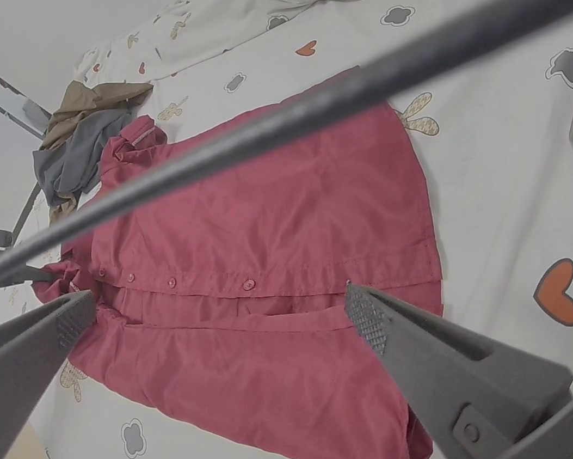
Tell me the distance between the camera and the spot at pixel (233, 353). (in centimeters) No need to be exact.
That's 23 centimetres.
Guess how far the spot at pixel (381, 155) is from the lens. (in centimeters) No need to be exact.
24 centimetres.
Is the spot at pixel (179, 266) in front of the spot at pixel (467, 289), as seen from the camera?
no
